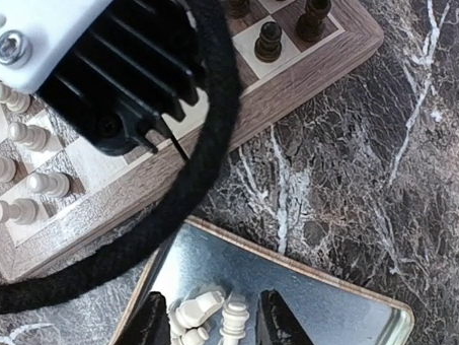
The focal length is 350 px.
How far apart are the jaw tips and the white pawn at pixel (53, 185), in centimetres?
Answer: 12.3 centimetres
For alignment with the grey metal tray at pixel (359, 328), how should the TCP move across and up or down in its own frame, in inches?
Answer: right by 3.7 inches, down by 4.1 inches
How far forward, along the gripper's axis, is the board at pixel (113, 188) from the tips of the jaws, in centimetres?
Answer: 9.3 centimetres
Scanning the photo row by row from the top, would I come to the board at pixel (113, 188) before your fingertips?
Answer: yes
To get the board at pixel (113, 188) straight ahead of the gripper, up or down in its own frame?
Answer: down
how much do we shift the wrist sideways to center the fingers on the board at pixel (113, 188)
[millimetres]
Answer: left by 55 millimetres
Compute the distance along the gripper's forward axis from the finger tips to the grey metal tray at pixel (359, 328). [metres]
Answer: 0.049 metres
